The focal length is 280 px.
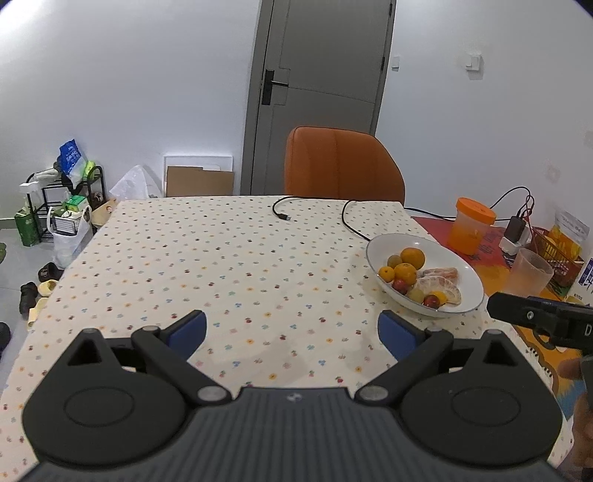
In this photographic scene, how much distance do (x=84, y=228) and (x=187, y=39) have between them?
1.302 meters

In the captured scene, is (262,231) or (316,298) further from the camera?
(262,231)

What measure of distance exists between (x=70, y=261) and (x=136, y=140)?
2.890 feet

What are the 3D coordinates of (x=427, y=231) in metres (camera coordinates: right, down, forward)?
(0.326, -0.041, 0.619)

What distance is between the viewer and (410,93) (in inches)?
53.03

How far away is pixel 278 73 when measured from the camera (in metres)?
1.468

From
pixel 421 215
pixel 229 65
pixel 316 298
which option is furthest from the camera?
pixel 229 65

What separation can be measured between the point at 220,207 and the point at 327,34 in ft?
5.103

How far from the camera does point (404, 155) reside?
58.40 inches

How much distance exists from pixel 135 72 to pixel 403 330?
191.2cm

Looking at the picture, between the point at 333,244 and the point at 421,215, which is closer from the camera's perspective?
the point at 333,244

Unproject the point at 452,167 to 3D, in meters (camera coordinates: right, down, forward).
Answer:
(0.744, -0.380, 1.106)

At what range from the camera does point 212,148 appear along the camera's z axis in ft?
5.402

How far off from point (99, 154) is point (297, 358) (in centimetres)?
192.7

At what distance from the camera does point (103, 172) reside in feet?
5.009

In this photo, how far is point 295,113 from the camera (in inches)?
64.10

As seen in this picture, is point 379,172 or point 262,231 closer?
point 262,231

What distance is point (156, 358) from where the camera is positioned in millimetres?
72

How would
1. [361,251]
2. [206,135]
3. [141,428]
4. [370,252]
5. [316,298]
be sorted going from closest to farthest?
[141,428] → [316,298] → [370,252] → [361,251] → [206,135]

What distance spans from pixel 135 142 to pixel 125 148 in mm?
84

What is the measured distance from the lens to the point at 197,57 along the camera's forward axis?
1.311 metres

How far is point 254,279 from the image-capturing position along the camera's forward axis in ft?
1.252

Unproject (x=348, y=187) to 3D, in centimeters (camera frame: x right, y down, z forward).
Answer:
(17.4, -19.7, 86.9)
